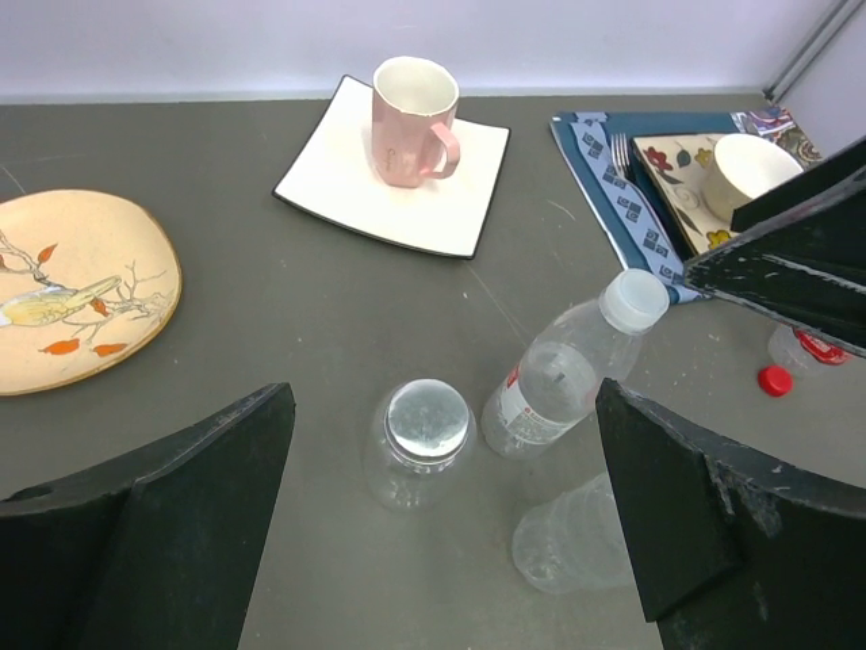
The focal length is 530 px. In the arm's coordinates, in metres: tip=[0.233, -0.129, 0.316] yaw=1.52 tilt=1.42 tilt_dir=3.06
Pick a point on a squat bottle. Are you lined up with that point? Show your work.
Squat bottle: at (406, 473)
Going straight down, the gripper lands at: (373, 554)
Offset right in the picture ≈ 0.012 m
Offset up in the picture ≈ 0.036 m
Picture right, in the arm's axes = (cos(yaw), sin(yaw)) = (cos(1.52), sin(1.52)) = (0.051, 0.999)
Picture up, in the arm's axes = (-sin(yaw), cos(yaw)) = (-0.999, 0.051)
Move = offset right · picture right + offset up · picture up = 0.012 · (0.051, 0.999) + 0.036 · (-0.999, 0.051) = (-0.035, 0.014) m
Target = tip + move = (0.233, -0.129) + (-0.035, 0.014) = (0.198, -0.115) m
Distance to move = √((-0.035)² + 0.014²) = 0.038 m
Lined up (within 0.02 m)? 0.038 ≥ 0.02, so no
